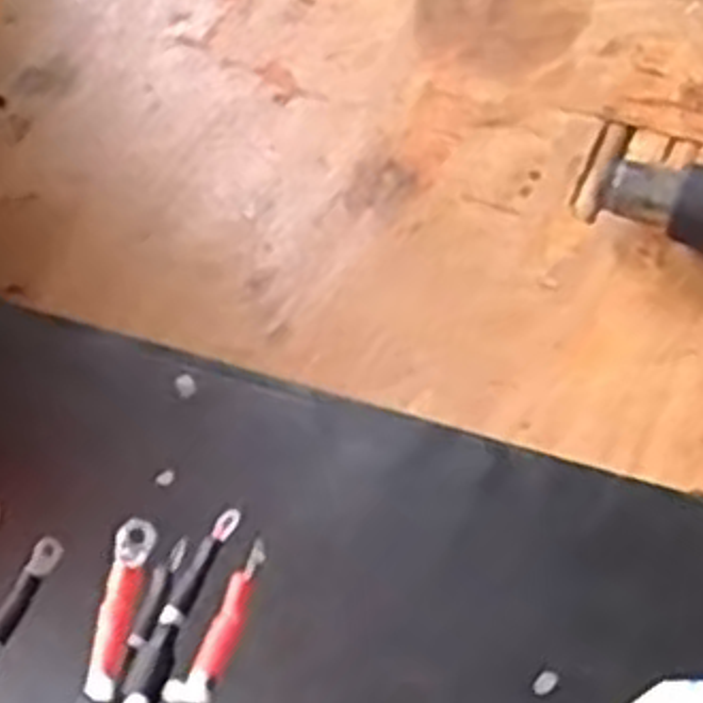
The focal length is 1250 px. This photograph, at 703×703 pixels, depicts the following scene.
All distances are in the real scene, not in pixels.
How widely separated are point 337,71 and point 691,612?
1.626 feet

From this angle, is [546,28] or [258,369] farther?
[546,28]

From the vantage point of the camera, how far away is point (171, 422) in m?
0.79

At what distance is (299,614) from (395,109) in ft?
1.34

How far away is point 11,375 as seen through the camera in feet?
2.68

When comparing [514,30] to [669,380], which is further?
[514,30]

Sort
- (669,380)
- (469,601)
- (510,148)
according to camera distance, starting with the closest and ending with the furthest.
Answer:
(469,601)
(669,380)
(510,148)

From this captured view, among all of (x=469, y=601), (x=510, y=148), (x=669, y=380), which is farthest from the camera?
(x=510, y=148)

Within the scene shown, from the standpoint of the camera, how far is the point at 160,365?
823mm

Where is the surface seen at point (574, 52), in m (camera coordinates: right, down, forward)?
(0.174, -0.234, 0.977)

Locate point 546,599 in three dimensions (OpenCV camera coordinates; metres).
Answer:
(0.112, 0.143, 0.707)

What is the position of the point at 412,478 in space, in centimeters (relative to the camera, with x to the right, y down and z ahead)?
(3.7, 7.8, 76.3)

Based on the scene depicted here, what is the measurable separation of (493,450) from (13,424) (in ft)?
0.97

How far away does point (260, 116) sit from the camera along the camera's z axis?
0.95m

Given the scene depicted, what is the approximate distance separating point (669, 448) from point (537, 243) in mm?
179

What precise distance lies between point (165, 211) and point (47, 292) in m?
0.10

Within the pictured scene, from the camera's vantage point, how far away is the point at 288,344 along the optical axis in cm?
82.2

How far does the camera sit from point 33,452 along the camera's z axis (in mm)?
789

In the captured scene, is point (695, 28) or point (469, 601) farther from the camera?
point (695, 28)

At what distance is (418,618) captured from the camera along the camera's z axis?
2.330ft

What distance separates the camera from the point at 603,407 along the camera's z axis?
78.3 cm

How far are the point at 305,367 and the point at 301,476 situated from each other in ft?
0.27

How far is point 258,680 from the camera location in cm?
69.3
